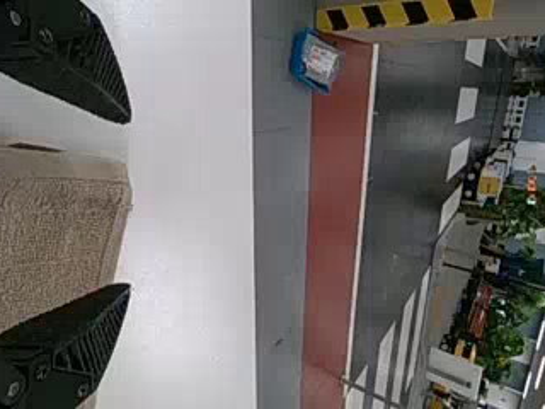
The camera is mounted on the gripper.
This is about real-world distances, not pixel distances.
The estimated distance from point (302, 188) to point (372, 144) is 106 cm.
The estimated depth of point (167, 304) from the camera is 30 cm.
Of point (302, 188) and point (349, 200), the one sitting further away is point (349, 200).
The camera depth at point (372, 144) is 295 cm.
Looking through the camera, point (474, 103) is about 691 cm away.
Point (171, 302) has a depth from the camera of 30 cm.
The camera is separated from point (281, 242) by 209 cm.
